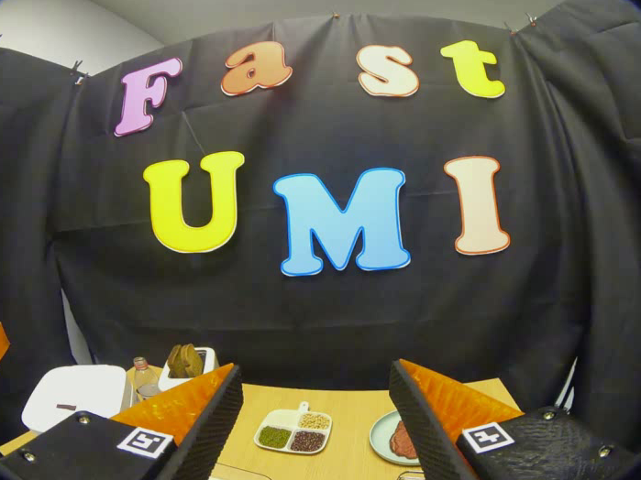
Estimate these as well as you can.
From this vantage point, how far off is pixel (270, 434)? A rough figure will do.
20 in
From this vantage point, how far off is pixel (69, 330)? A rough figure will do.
27 in
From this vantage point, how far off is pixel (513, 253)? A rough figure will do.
28 in
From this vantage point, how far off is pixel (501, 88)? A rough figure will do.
28 in
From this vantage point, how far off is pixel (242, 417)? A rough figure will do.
23 in
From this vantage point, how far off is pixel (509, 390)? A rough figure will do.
27 in
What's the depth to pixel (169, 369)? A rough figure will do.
21 in
